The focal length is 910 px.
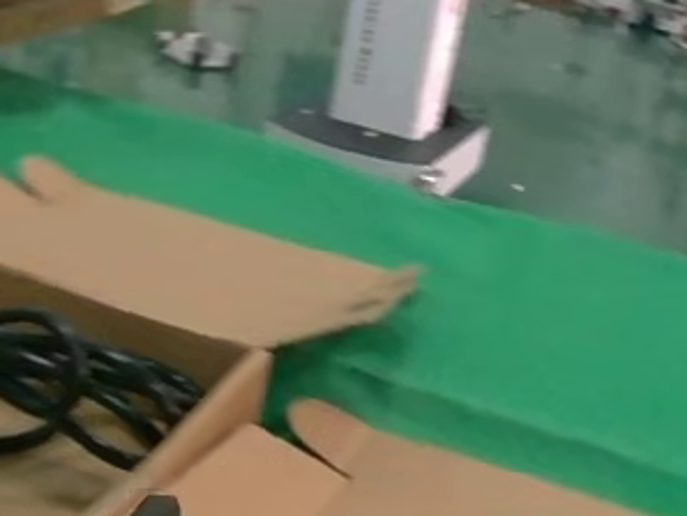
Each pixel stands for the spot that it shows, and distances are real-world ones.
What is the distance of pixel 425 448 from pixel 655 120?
14.419 ft

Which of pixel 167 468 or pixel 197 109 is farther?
pixel 197 109

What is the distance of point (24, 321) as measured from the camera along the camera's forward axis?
376mm

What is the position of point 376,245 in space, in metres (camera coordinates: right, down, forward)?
(0.025, -0.010, 0.670)

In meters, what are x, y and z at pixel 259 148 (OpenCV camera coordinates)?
(-0.074, -0.099, 0.816)

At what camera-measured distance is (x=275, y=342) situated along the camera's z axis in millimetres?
433

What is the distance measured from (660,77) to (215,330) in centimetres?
546.5

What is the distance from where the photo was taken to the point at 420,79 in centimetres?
255.7

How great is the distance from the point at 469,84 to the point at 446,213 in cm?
395.8

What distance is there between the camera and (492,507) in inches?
16.35

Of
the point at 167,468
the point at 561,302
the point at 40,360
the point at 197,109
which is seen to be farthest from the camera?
the point at 197,109

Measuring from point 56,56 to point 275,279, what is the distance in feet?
11.959

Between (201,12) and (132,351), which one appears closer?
(132,351)

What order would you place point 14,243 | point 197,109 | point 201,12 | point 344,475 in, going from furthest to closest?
point 201,12 → point 197,109 → point 14,243 → point 344,475

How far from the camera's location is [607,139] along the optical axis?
4.071m

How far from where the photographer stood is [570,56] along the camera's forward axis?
18.148 feet

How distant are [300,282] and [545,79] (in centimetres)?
456.7

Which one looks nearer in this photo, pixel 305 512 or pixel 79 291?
pixel 305 512

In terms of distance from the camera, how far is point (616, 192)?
3.449 m

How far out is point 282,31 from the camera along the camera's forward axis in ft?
16.313

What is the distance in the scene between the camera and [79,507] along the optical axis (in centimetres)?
38.7

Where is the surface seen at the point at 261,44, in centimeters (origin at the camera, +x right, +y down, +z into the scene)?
(-42.0, -110.1, 462.6)

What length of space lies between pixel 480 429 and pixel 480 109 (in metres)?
3.822
